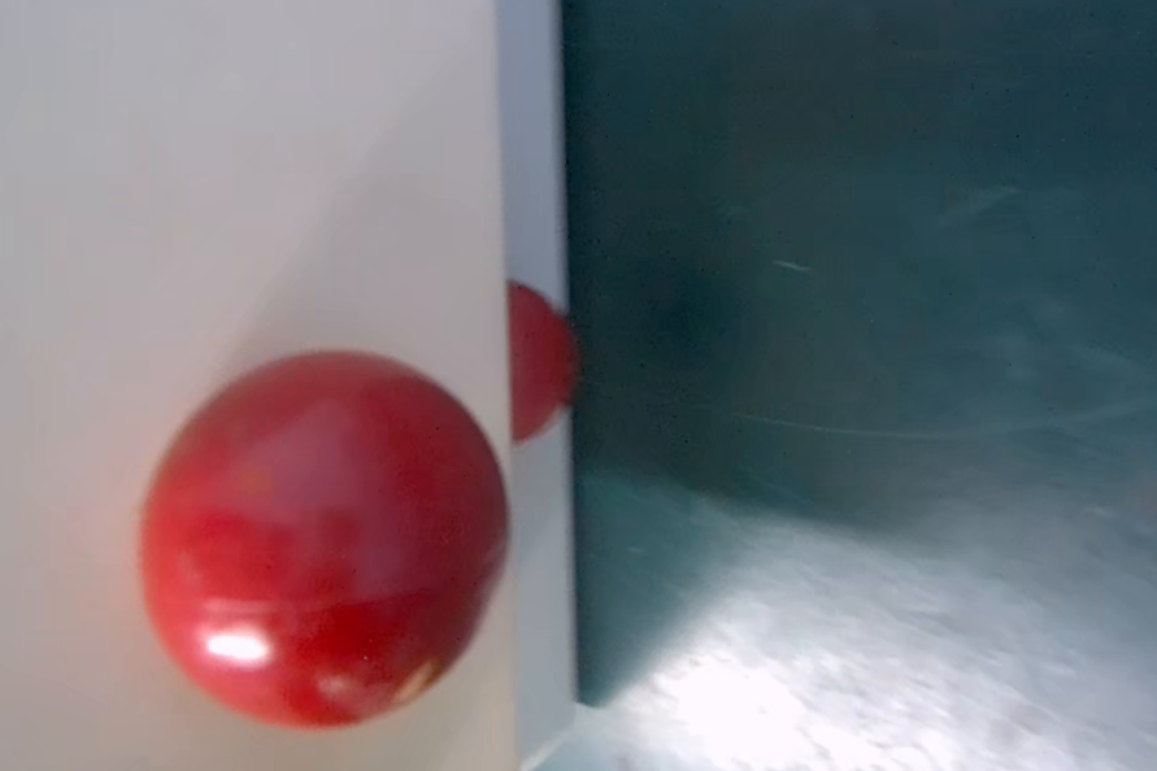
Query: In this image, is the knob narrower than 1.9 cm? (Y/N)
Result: N
